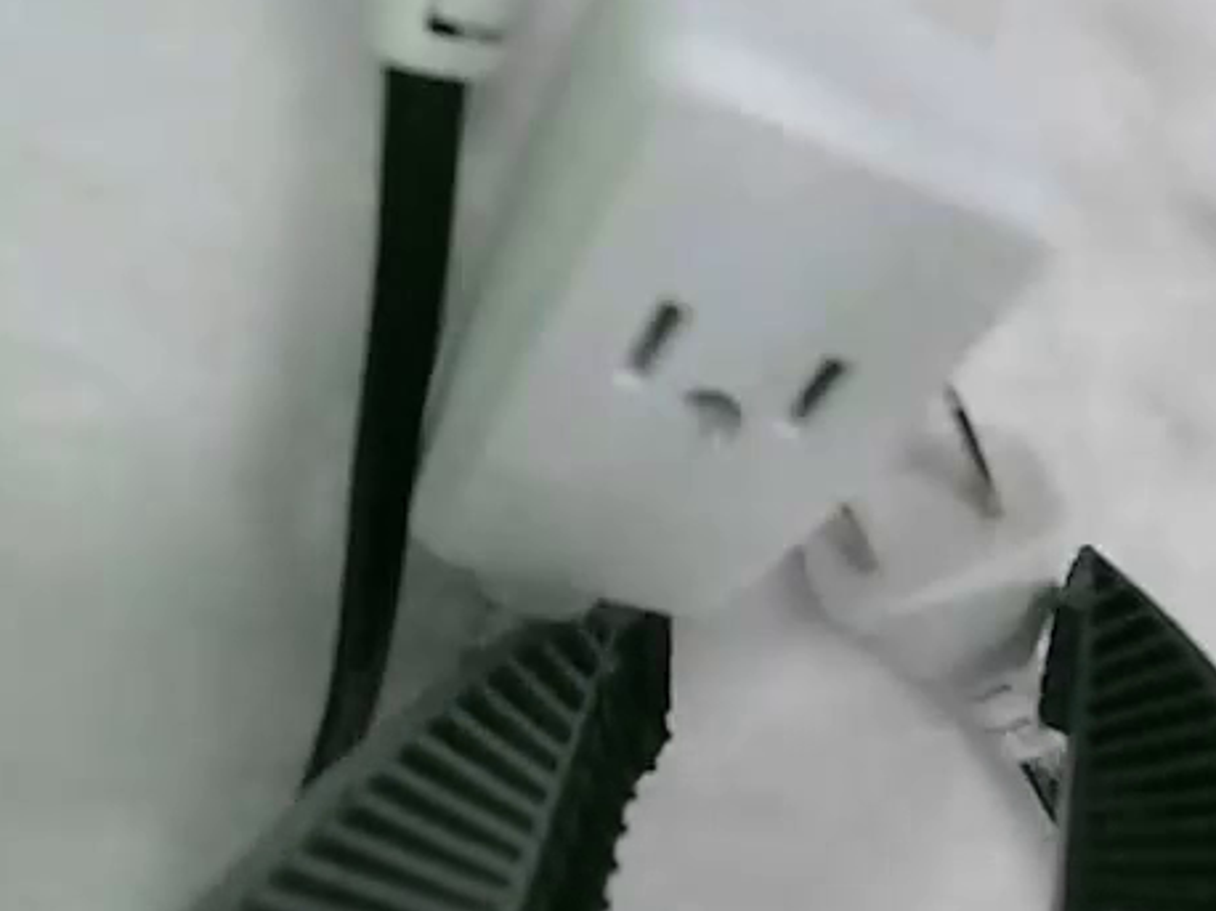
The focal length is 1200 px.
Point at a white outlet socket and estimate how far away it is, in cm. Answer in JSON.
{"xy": [744, 155], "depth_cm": 7.6}
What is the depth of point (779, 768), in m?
0.14
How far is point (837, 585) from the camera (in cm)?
12.1
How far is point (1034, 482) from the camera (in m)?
0.12
